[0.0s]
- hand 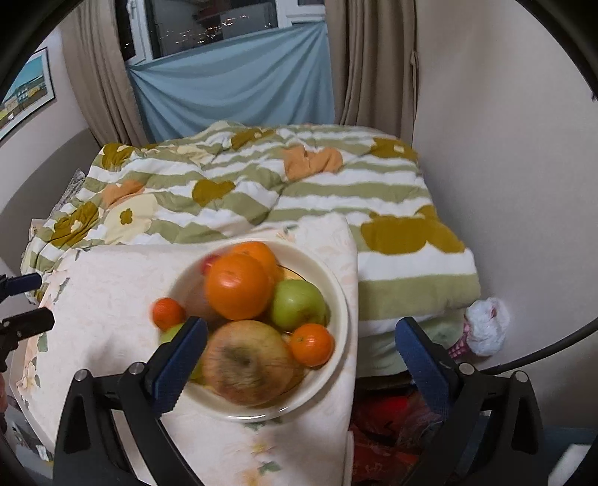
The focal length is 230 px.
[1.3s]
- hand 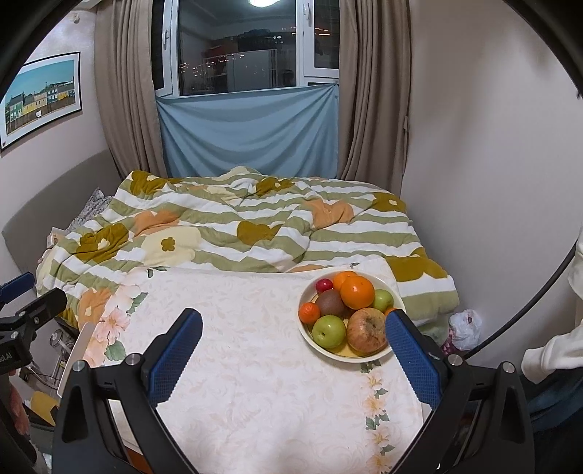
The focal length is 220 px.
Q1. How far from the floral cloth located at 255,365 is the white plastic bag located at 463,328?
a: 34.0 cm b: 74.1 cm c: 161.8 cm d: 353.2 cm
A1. b

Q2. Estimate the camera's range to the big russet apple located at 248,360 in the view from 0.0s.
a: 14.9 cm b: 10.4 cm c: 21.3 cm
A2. a

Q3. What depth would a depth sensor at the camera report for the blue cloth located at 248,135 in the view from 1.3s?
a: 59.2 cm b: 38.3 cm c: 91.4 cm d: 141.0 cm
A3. d

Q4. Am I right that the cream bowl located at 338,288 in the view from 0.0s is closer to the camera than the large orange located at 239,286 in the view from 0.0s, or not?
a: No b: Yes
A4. a

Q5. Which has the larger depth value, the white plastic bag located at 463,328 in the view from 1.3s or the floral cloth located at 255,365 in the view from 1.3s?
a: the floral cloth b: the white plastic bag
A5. b

